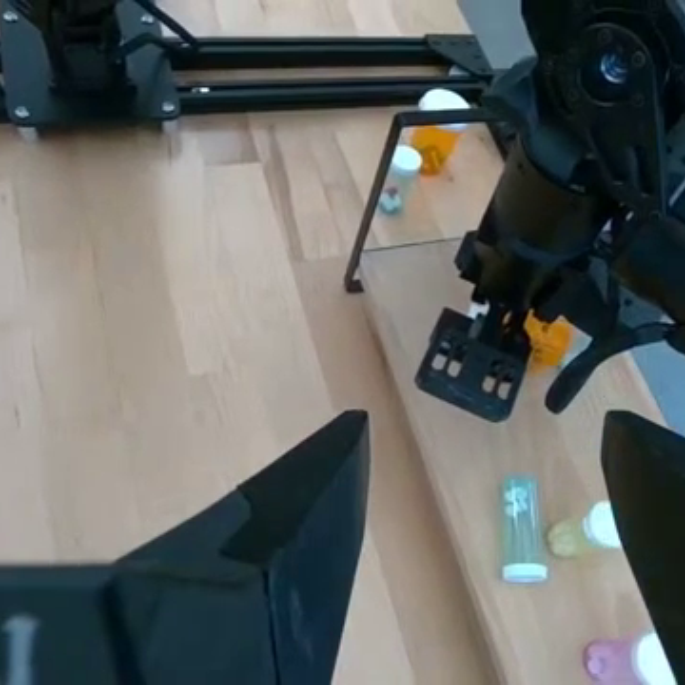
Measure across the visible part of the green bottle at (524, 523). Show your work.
True size ≈ 6.8 cm
Edge pixels: (524, 476), (524, 583)
Apparent size = 583 - 476 = 107 px
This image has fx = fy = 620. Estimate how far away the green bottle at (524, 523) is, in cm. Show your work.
Distance = focal length * true size / apparent size = 620 * 6.8 / 107 = 39.4 cm
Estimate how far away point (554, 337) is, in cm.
46.4
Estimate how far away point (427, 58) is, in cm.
64.3
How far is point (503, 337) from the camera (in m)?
0.352
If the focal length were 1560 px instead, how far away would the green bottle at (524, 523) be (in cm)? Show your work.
Distance = focal length * true size / apparent size = 1560 * 6.8 / 107 = 99.1 cm
